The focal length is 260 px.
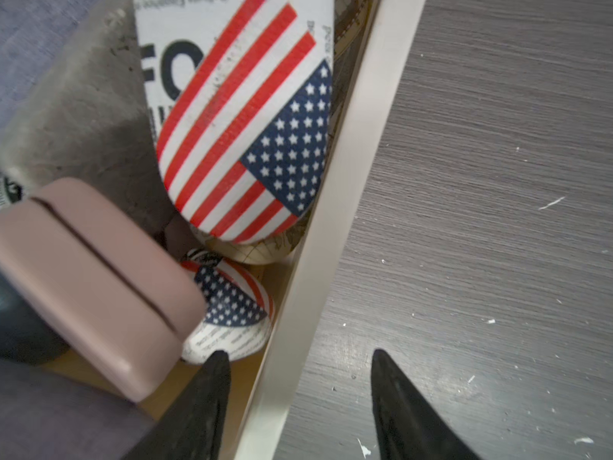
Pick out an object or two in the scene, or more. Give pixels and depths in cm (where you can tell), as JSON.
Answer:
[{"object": "grey table", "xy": [496, 238], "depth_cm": 25.0}, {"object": "pink case", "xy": [91, 275], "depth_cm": 7.3}, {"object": "flag-print case", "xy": [250, 131], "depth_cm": 8.0}, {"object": "grey case", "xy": [79, 119], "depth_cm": 9.4}, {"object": "storage box", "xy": [341, 199]}]

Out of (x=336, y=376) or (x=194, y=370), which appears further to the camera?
(x=336, y=376)

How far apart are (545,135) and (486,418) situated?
0.26 metres

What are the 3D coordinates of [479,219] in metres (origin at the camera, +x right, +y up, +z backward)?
(0.161, 0.010, -0.249)

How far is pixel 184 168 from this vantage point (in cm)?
8.4

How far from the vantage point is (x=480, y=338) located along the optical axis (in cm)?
25.8

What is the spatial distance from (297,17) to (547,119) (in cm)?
28.0

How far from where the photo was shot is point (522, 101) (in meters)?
0.24

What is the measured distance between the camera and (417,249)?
25.5cm

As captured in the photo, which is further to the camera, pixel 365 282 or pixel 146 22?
pixel 365 282

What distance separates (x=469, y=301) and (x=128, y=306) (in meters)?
0.28

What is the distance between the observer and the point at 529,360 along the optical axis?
257mm

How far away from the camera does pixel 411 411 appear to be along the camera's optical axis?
2.70 inches

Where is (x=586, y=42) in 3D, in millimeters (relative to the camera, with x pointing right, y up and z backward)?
(246, 155, -233)

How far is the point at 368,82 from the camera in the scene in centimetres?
8.1

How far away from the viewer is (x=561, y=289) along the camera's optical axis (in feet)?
0.82

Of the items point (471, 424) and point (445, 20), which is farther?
point (471, 424)

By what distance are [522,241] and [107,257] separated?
1.025 ft
